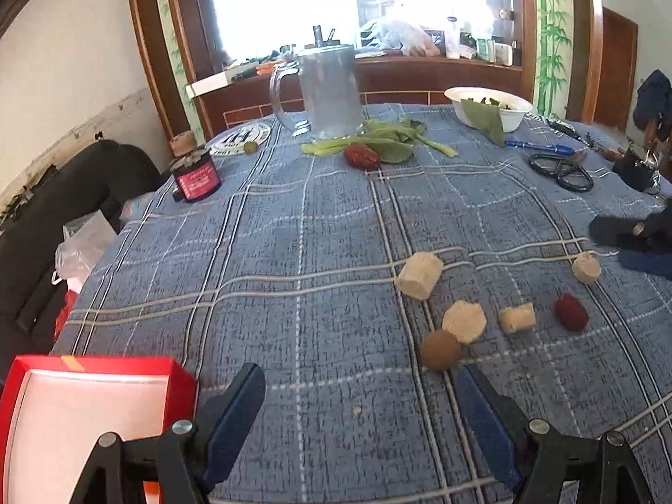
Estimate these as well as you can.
What's the depth to the blue plaid cloth at (x=315, y=261) in centimeters? Roughly is fine. Spell it out. -> twenty-two centimetres
Quick one: is the brown ball at (x=439, y=349) under 4 centimetres wide? Reply YES or NO. -> YES
Which is more close to camera, the jug at (x=327, y=92) or the brown ball at (x=439, y=349)? -> the brown ball
In three-dimensional space, how far apart are the brown ball at (x=439, y=349) and the blue plaid cloth at (x=315, y=261) in centimeters? Roughly is fine. Spell it out. -> twelve centimetres
